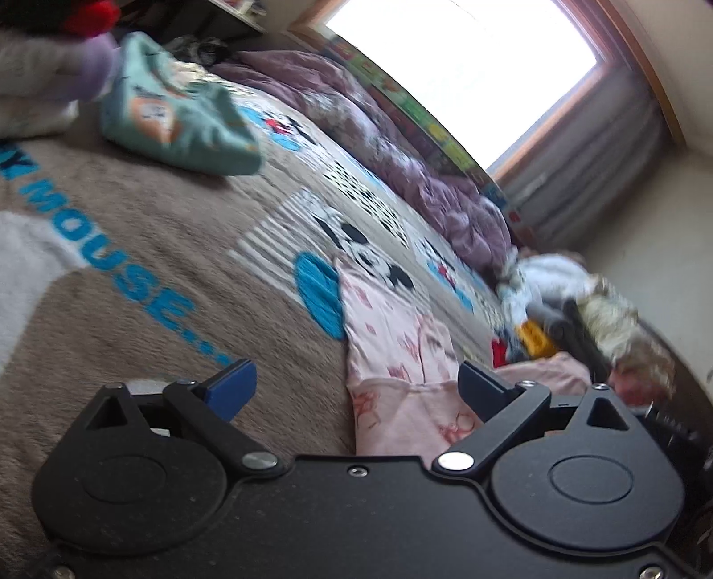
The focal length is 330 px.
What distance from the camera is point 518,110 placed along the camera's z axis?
1645mm

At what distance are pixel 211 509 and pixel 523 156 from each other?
207.3cm

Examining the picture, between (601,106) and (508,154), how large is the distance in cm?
77.0

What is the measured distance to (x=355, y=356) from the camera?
11.41 inches

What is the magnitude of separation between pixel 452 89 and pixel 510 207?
0.768 metres

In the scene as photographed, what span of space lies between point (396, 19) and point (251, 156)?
1.693 meters

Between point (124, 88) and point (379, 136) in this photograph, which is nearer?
point (124, 88)

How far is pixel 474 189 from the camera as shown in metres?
1.653

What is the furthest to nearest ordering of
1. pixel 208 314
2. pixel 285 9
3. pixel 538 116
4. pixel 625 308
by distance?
pixel 538 116 > pixel 285 9 > pixel 625 308 > pixel 208 314

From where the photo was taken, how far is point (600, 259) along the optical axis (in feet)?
5.633

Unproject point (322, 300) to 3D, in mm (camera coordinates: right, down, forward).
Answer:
(-36, 13, 330)

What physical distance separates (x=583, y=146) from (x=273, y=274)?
2.077m

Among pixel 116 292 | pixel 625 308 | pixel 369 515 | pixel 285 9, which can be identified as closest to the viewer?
pixel 369 515

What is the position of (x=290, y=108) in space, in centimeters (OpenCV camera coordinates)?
(-26.0, -67.1, 111.3)

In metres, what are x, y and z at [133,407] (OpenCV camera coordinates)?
(-0.060, 0.032, 0.069)

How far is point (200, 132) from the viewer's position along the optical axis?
0.297m

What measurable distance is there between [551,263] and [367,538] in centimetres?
162.5

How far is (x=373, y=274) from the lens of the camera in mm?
487

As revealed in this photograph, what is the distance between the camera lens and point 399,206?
3.897 feet

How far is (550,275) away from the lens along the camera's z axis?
128.1cm

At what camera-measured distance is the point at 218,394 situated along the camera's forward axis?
98 mm

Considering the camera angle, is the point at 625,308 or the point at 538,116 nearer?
the point at 625,308
